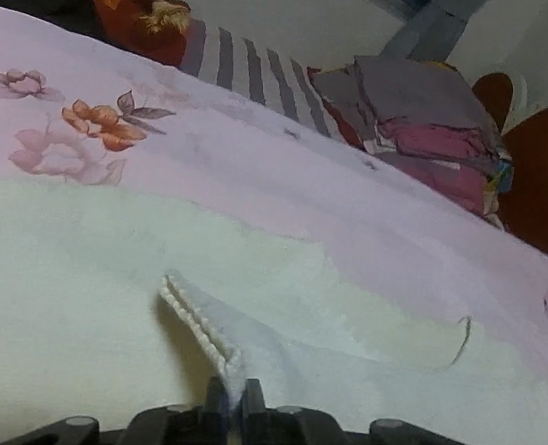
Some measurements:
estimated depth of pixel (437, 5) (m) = 1.677
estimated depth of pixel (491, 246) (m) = 0.522
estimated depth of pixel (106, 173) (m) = 0.251
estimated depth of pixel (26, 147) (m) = 0.233
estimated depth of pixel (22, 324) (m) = 0.160
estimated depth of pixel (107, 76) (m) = 0.340
